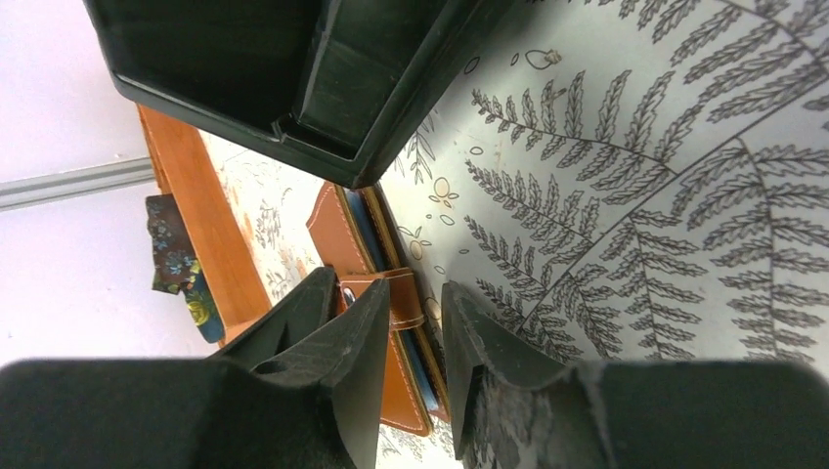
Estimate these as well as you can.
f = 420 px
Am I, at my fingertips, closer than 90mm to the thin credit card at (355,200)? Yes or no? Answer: Yes.
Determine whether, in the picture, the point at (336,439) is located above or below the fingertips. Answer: In the picture, the point at (336,439) is below the fingertips.
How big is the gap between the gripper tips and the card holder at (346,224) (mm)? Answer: Close to 42mm.
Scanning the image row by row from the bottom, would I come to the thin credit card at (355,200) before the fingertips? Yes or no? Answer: No.
